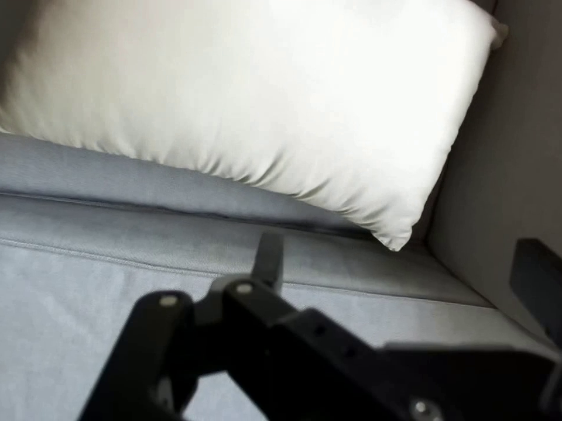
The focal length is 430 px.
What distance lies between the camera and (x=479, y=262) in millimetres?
525

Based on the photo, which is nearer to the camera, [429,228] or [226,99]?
[226,99]

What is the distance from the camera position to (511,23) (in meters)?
0.48

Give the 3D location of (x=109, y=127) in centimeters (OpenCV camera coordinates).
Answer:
(-14.1, -6.9, 36.6)

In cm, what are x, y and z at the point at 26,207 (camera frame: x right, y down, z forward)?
(-26.6, -0.3, 47.1)

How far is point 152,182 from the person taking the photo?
50.8 cm

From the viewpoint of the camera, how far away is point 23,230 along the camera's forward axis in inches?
17.21

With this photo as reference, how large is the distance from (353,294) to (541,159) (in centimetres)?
25.1

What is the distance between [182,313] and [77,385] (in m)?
0.43

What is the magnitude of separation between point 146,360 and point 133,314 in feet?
0.06

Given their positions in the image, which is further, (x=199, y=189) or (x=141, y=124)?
(x=199, y=189)

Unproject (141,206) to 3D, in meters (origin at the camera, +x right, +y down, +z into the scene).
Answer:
(-0.163, -0.005, 0.517)

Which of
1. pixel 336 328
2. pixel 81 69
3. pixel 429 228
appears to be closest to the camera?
pixel 336 328

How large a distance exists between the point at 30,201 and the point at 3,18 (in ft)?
0.60

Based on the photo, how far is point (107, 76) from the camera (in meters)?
0.34

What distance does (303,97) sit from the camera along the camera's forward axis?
36.3 cm

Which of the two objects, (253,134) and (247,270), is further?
(247,270)

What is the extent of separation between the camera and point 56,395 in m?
0.46

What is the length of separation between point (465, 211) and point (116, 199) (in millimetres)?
431

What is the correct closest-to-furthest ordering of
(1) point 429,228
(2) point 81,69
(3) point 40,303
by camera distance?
1. (2) point 81,69
2. (3) point 40,303
3. (1) point 429,228

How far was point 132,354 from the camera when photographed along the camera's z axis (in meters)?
0.09

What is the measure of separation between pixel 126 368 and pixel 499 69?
0.54 metres

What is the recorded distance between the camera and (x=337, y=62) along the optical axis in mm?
363
